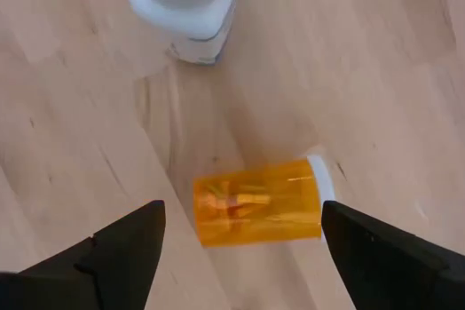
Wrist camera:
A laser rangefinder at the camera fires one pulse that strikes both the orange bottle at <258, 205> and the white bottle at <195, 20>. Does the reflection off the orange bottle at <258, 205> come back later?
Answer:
Yes
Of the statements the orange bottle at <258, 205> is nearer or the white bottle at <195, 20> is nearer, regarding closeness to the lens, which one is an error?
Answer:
The orange bottle is nearer
